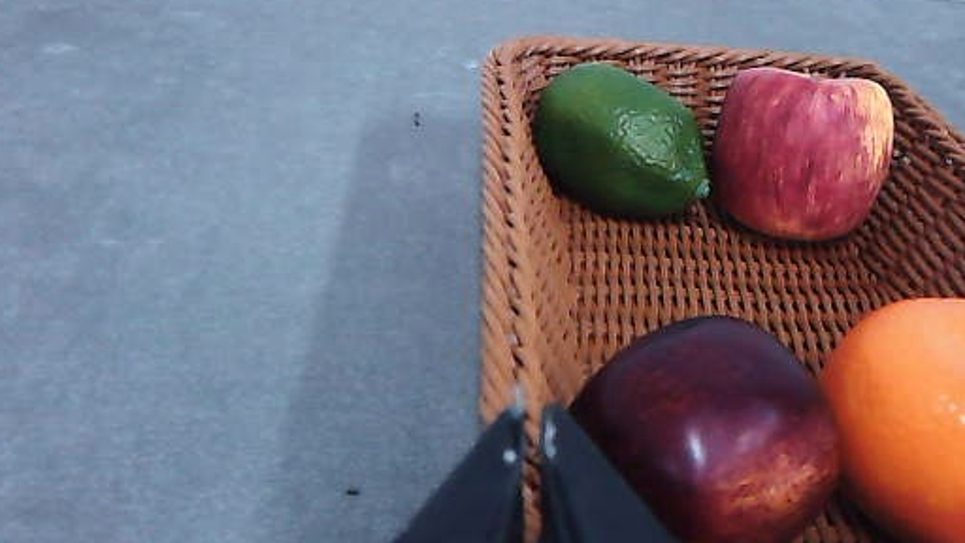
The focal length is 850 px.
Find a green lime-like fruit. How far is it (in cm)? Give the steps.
Location: (619, 142)
Endpoints: (539, 104), (707, 189)
Size in the image = sqrt((707 - 539)^2 + (189 - 104)^2) = 188 px
Actual size ≈ 8.0 cm
Distance = focal length * actual size / size in the image = 850 * 8.0 / 188 = 36.2 cm
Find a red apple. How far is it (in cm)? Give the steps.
Location: (803, 144)
Endpoints: (713, 145), (887, 166)
Size in the image = sqrt((887 - 713)^2 + (166 - 145)^2) = 175 px
Actual size ≈ 6.8 cm
Distance = focal length * actual size / size in the image = 850 * 6.8 / 175 = 33.0 cm
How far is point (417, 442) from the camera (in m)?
0.273
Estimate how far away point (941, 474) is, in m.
0.209
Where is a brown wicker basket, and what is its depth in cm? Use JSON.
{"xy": [577, 279], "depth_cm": 33.6}
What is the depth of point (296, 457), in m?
0.263
